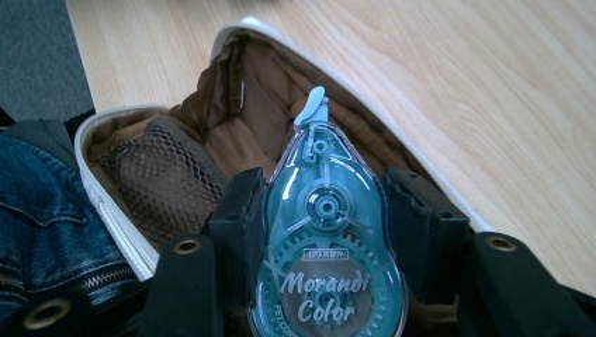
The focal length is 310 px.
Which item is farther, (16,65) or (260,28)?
(16,65)

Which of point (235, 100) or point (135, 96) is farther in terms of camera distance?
point (135, 96)

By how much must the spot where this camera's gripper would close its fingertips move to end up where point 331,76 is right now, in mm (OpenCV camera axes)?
(6, -46, 19)

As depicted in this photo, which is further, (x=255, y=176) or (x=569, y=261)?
(x=569, y=261)

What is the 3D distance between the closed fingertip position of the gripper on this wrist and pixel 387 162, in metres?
0.038

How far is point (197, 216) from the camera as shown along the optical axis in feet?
0.498

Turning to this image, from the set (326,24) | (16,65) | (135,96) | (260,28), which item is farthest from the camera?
(16,65)

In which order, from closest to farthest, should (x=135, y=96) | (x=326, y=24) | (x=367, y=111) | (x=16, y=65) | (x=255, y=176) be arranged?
(x=255, y=176) → (x=367, y=111) → (x=135, y=96) → (x=326, y=24) → (x=16, y=65)

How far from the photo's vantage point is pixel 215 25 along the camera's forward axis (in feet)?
0.911

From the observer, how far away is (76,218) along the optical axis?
221 mm

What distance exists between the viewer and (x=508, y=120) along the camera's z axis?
257 millimetres

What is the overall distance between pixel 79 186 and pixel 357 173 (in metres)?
0.239

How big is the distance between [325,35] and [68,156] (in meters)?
0.251

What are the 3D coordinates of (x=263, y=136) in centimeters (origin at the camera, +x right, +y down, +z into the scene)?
(-2.4, -2.2, 21.4)

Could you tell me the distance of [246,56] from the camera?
17.5 centimetres

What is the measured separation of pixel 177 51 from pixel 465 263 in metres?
0.274

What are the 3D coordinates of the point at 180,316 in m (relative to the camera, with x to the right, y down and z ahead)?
(-0.018, 0.023, 0.047)

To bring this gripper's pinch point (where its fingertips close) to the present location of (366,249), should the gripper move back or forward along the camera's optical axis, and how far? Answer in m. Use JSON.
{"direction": "back", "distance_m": 0.024}

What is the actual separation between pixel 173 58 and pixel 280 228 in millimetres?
231

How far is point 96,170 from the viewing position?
0.460 feet

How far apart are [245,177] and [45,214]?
20.3cm

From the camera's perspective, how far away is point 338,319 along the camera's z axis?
0.280ft

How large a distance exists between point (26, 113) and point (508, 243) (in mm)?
1387

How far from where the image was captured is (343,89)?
0.130 meters

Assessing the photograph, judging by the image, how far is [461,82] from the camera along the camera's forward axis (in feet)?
0.881

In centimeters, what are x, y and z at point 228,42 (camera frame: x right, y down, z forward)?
(-3.8, -6.9, 16.8)

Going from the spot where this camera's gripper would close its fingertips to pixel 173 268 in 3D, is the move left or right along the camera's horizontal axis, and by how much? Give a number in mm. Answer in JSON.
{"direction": "left", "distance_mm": 33}
